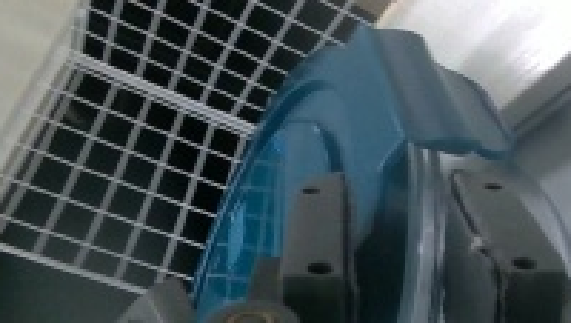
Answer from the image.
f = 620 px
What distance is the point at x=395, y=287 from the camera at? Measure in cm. Around 9 cm.
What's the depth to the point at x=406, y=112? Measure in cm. Approximately 13 cm.
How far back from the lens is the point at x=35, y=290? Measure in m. The point at x=35, y=290 sits about 1.32 m away.
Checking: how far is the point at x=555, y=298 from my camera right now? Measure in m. Its depth is about 0.07 m.
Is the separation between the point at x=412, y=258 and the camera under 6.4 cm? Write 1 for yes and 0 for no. 0
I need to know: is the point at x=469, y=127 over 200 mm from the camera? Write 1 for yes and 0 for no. 0
